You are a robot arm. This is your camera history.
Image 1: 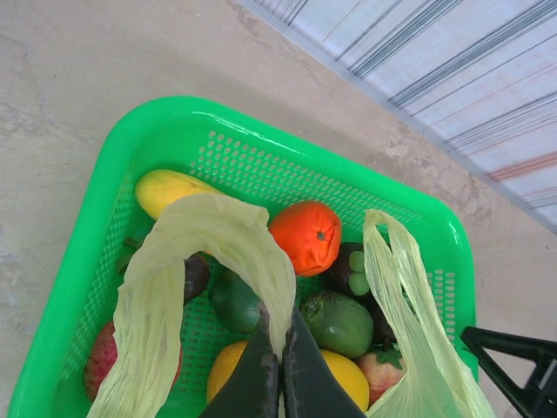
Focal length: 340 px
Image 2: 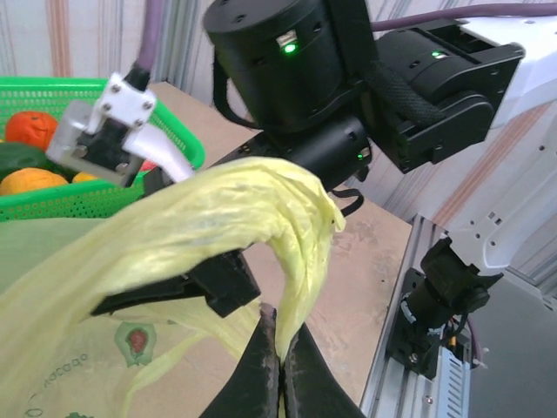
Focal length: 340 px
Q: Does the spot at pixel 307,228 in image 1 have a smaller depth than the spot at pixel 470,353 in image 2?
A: Yes
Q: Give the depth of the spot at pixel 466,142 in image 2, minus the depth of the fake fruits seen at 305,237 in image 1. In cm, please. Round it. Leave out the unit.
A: -11
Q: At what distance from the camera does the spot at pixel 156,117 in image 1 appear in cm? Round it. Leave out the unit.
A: 23
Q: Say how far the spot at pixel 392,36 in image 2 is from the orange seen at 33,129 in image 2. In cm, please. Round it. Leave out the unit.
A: 48
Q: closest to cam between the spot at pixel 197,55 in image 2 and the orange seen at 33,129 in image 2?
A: orange seen at 33,129 in image 2
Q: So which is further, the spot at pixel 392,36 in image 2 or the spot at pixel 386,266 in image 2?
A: spot at pixel 386,266 in image 2
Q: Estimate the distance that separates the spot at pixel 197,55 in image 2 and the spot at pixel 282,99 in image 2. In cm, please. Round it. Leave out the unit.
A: 81
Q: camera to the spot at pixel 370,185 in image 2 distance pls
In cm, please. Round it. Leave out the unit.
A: 81
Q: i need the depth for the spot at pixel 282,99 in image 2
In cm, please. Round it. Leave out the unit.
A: 16
